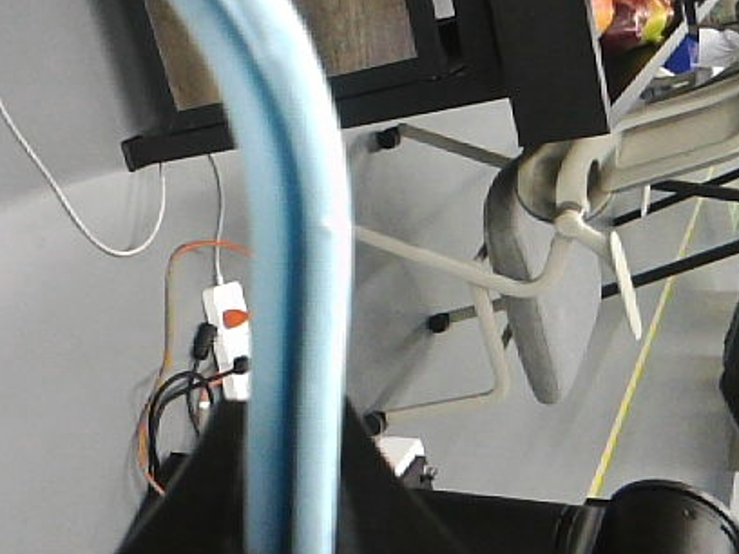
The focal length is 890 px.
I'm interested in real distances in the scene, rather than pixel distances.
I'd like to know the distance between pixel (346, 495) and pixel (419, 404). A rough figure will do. about 2.4 m
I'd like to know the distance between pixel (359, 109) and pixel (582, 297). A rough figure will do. about 1.0 m
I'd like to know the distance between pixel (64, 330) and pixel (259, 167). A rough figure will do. about 1.3 m
